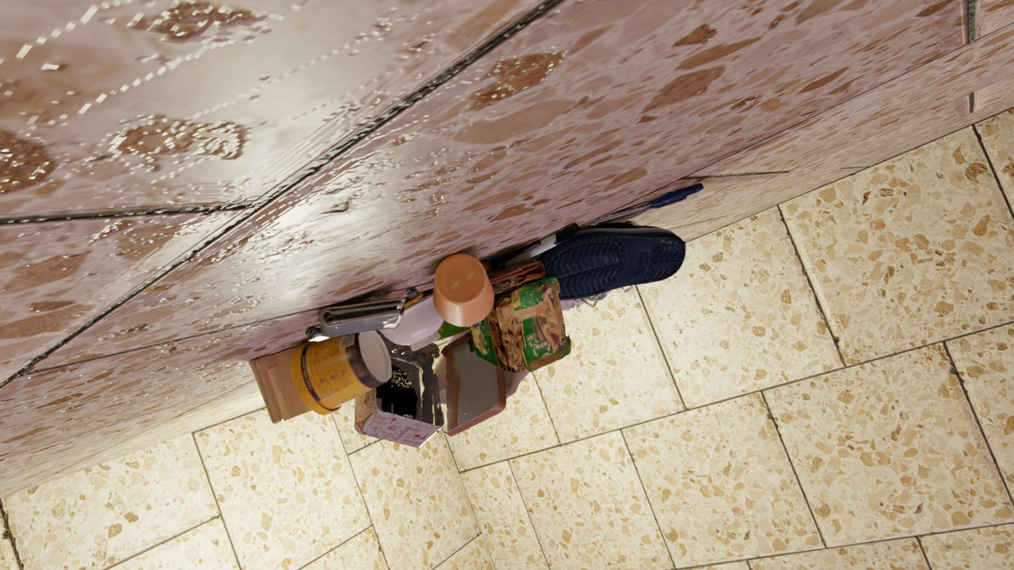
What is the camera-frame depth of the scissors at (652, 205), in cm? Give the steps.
Opposite edges: (588, 225), (703, 187)
Real size across the view ≈ 17.1 cm
Size in pixels = √((703 − 588)² + (225 − 187)²) = 121 px
Focal length ≈ 730 px
Depth = focal length × real size / size in pixels = 730 × 17.1 / 121 = 103.2 cm
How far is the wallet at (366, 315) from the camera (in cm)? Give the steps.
Opposite edges: (320, 323), (402, 313)
Real size across the view ≈ 10.5 cm
Size in pixels = √((402 − 320)² + (323 − 313)²) = 83 px
Depth = focal length × real size / size in pixels = 730 × 10.5 / 83 = 92.3 cm
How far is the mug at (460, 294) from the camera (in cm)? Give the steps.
Opposite edges: (463, 253), (463, 326)
Real size across the view ≈ 8.8 cm
Size in pixels = 326 − 253 = 73 px
Depth = focal length × real size / size in pixels = 730 × 8.8 / 73 = 88.0 cm
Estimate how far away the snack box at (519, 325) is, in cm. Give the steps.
Opposite edges: (468, 339), (570, 339)
Real size across the view ≈ 14.5 cm
Size in pixels = 570 − 468 = 102 px
Depth = focal length × real size / size in pixels = 730 × 14.5 / 102 = 103.8 cm
